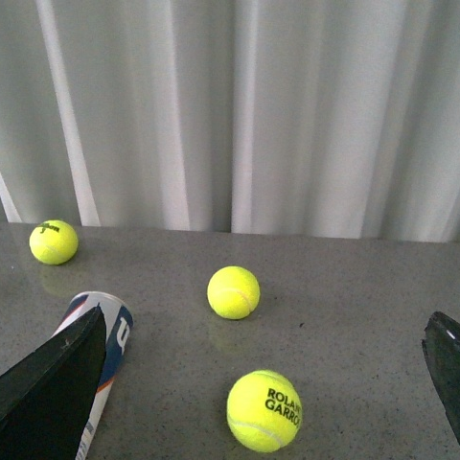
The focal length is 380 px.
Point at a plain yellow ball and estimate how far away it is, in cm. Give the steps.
Pixel: (53, 240)
Edges: (33, 252), (75, 231)
Size in the image = sqrt((75 - 33)^2 + (252 - 231)^2) = 47 px
Actual size ≈ 6.7 cm
Depth = focal length * actual size / size in the image = 380 * 6.7 / 47 = 54.2 cm
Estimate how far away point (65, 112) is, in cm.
59.1
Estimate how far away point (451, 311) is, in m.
0.516
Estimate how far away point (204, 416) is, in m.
0.379
